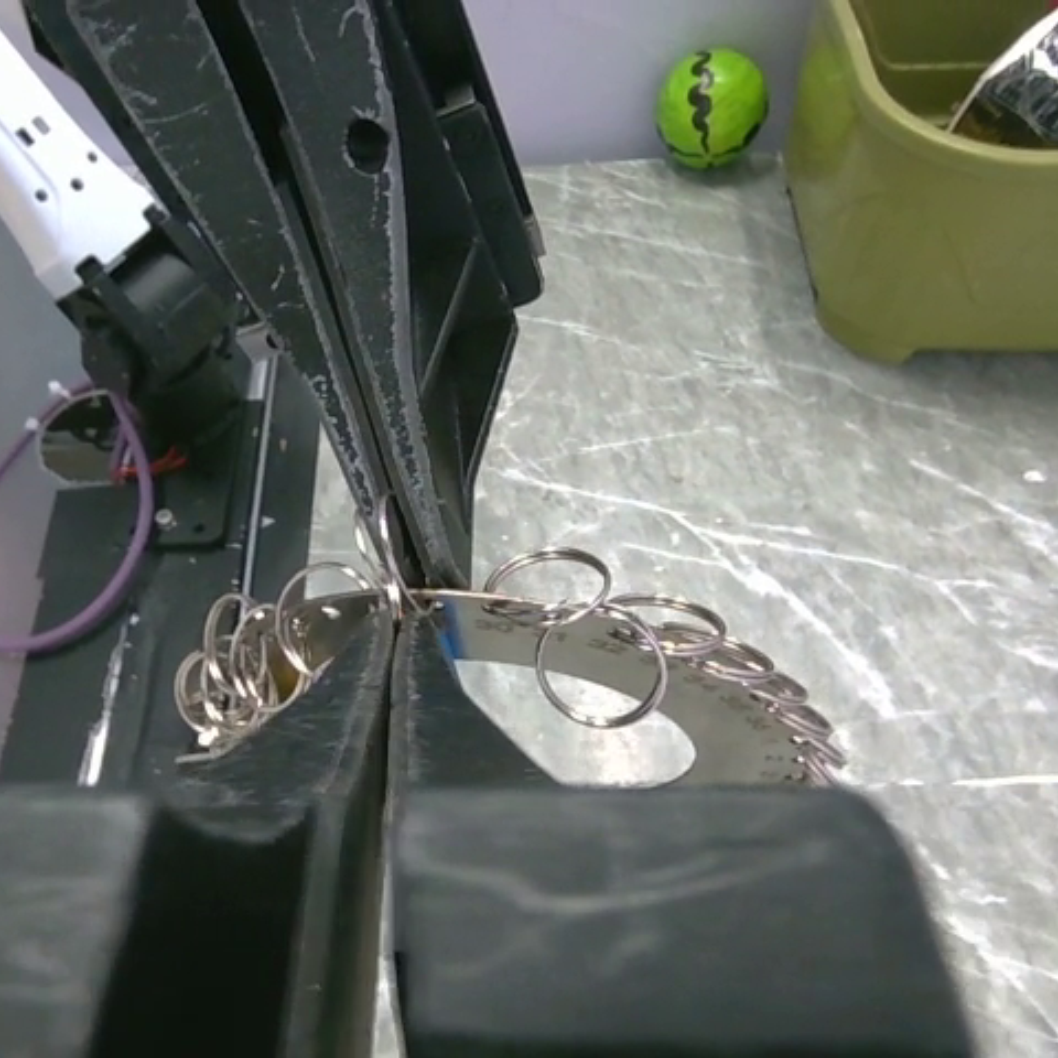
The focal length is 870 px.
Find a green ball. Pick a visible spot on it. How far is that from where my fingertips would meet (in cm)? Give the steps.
Where the fingertips would meet: at (395, 632), depth ≈ 14.9 cm
Green ball: at (710, 111), depth ≈ 62.7 cm
Ahead = object depth − fingertip depth = 62.7 − 14.9 = 47.8 cm
Right of the fingertips ≈ 21.3 cm
Down from the fingertips ≈ -32.0 cm
Straight-line distance = √(ahead² + right² + down²) = √(47.8² + 21.3² + (-32.0)²) = 61.3 cm
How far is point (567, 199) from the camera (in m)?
0.679
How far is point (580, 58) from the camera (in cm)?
66.7
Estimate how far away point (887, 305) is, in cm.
52.3
